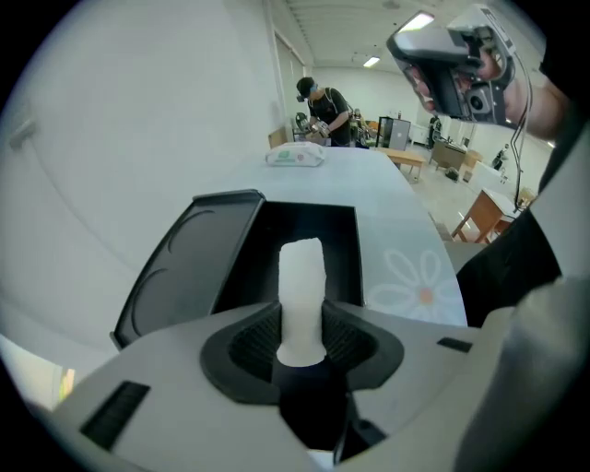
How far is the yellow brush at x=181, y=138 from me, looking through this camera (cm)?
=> I don't see the yellow brush anywhere in the frame.
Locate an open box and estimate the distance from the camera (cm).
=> x=343, y=242, 20.4 centimetres
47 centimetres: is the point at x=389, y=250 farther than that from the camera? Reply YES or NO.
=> NO
